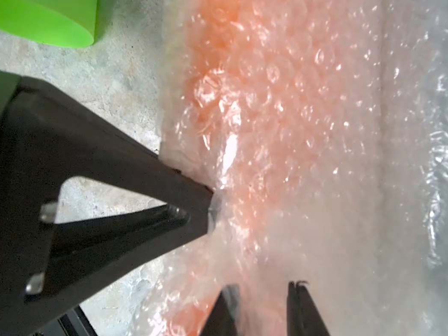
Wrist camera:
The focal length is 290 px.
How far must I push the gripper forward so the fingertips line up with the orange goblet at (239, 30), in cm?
That'd be 5.3 cm.
